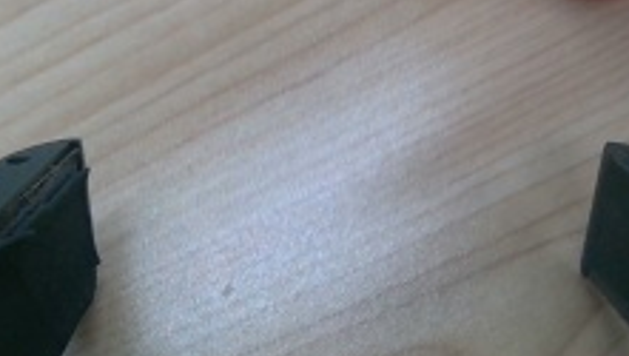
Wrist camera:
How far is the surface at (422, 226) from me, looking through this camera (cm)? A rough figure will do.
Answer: Maybe 11 cm.
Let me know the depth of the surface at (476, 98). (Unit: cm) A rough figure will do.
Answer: Estimated at 12 cm.
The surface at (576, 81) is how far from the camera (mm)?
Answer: Estimated at 121 mm.
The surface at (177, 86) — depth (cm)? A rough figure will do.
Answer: I'd estimate 12 cm.
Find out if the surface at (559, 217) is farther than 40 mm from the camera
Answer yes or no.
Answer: Yes
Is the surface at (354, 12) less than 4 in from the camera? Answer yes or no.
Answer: No
